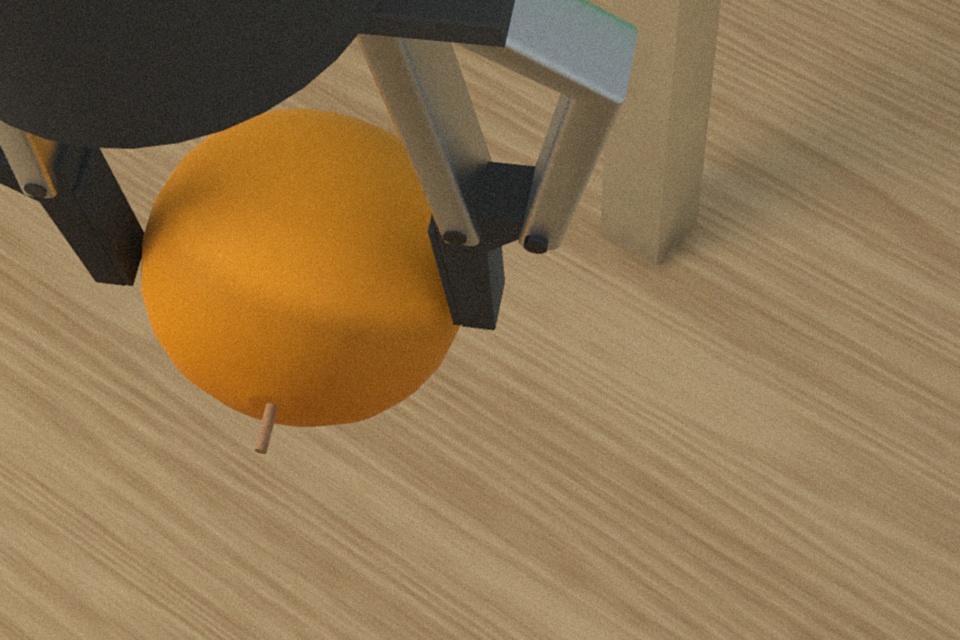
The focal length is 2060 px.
The camera is separated from pixel column 123, row 564 by 157 centimetres.
The range from the camera to pixel column 810, row 73 is 191 centimetres.
Measured from the camera, pixel column 684, row 633 is 152 centimetres away.
The range from the camera to pixel column 644, row 83 is 161 centimetres.
Pixel column 365, row 540 lies at roughly 158 centimetres from the camera.
In camera coordinates, pixel column 102, row 270 has a depth of 43 centimetres.
Pixel column 348, row 409 appears at a camera distance of 42 centimetres.
